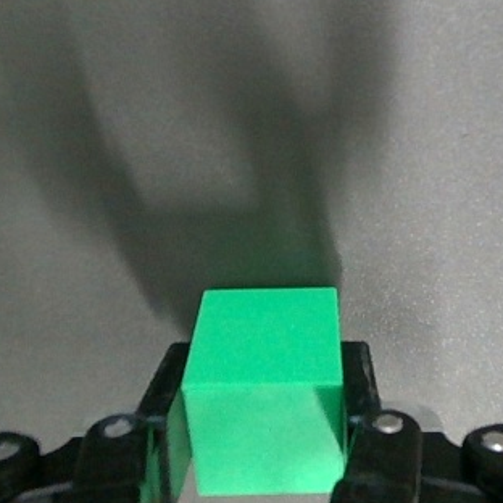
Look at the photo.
The span of the green cube at (265,395) from edge to edge is 1.4 inches.
The camera is separated from the green cube at (265,395) by 5.2 inches.
